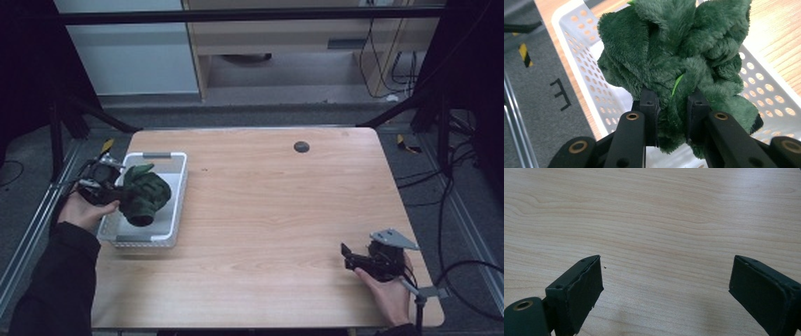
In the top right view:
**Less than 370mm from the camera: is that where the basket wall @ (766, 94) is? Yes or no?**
yes

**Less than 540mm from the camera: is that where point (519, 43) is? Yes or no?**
no

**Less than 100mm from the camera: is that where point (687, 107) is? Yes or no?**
yes

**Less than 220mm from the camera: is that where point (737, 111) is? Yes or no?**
yes

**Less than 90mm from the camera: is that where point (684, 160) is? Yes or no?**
no

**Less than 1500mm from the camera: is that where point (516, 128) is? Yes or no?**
yes

